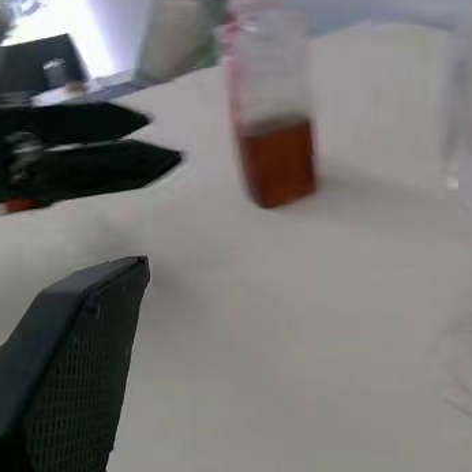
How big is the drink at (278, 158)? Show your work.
Real size ~ 6.5 cm
Edges: (272, 119), (286, 204)
Apparent size = sqrt((286 - 272)**2 + (204 - 119)**2) = 86 px
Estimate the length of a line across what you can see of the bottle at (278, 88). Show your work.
Real size ~ 5.7 cm
Edges: (229, 96), (307, 84)
Apparent size = sqrt((307 - 229)**2 + (96 - 84)**2) = 79 px
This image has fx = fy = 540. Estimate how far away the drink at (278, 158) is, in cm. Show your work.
Distance from the camera = focal length * real size / apparent size = 540 * 6.5 / 86 = 40.8 cm
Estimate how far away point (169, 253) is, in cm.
36.9
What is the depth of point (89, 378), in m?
0.073
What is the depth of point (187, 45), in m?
0.957
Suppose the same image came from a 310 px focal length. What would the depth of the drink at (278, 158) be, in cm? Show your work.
Distance from the camera = focal length * real size / apparent size = 310 * 6.5 / 86 = 23.4 cm
